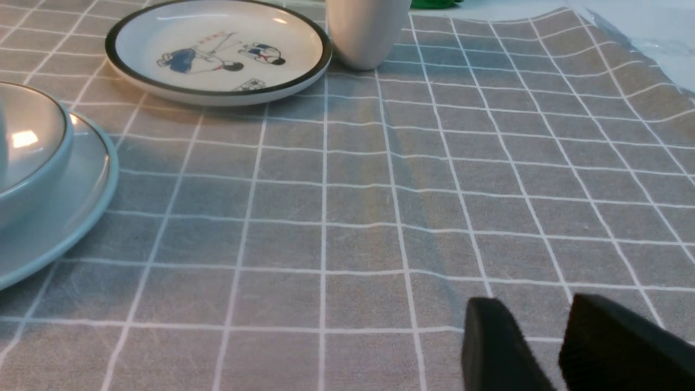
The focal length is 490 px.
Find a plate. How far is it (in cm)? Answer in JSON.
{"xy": [208, 52], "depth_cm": 45.2}
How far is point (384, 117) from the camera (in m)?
0.414
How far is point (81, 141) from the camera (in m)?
0.317
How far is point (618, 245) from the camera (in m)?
0.323
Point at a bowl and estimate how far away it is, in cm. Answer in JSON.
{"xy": [37, 124], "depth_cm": 29.2}
